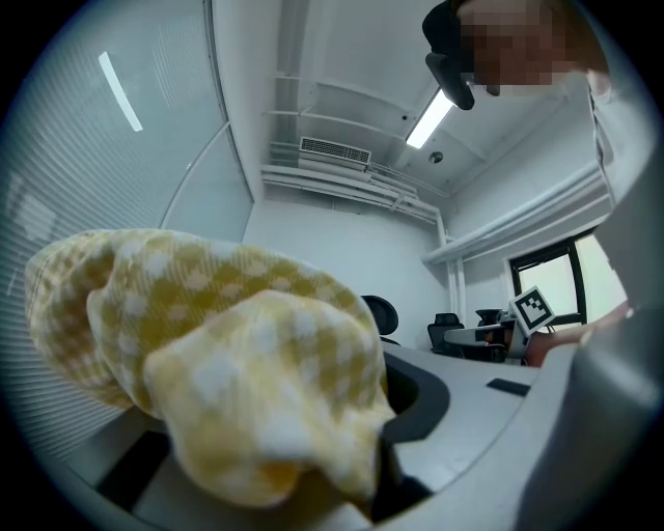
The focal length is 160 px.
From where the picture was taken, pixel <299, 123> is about 5.7 ft away.
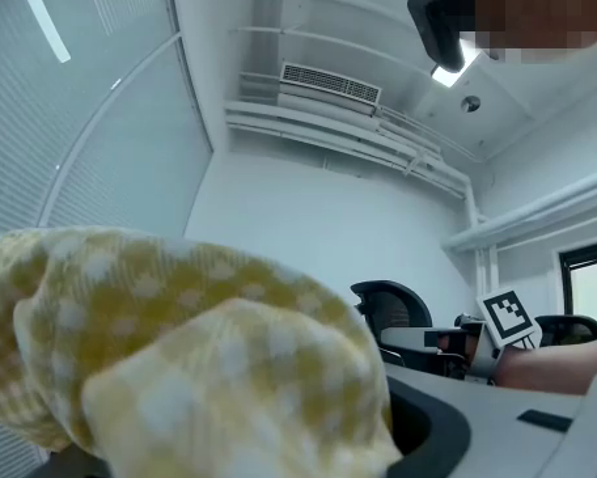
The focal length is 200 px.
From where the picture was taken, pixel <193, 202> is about 5.5 ft away.
